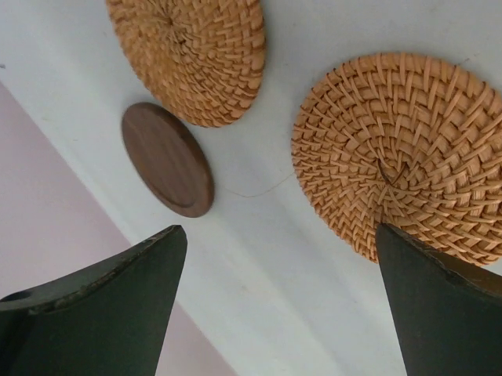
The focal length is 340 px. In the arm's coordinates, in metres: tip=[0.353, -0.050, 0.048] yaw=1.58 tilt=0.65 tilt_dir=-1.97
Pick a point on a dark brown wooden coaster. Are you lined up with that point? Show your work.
Dark brown wooden coaster: at (167, 157)
Going straight down, the gripper lands at: (317, 195)
Gap right in the image ≈ -0.115 m
Gap up in the image ≈ -0.014 m, ignoring height (the point only appears above the landing spot because of the viewpoint)
Image right, in the arm's axes = (cos(yaw), sin(yaw)) = (cos(1.58), sin(1.58)) = (-0.009, 1.000)
Image up, in the arm's axes = (-sin(yaw), cos(yaw)) = (-1.000, -0.009)
Move = gap right × image right + gap up × image up = -0.115 × (-0.009, 1.000) + (-0.014) × (-1.000, -0.009) = (0.015, -0.115) m
Target = tip + move = (0.353, -0.050) + (0.015, -0.115) = (0.368, -0.165) m
Distance to move = √(0.015² + (-0.115)²) = 0.116 m
Lined up (within 0.02 m)? 0.116 ≥ 0.02, so no
